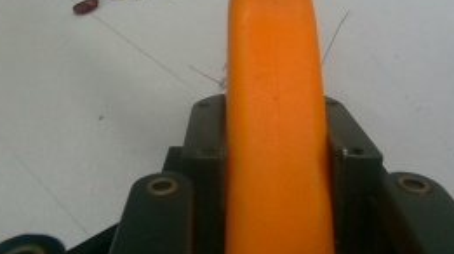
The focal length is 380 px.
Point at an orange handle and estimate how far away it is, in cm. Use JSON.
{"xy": [279, 193], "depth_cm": 7.8}
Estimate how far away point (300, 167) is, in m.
0.08
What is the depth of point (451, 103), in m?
0.21
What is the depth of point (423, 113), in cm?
20.8
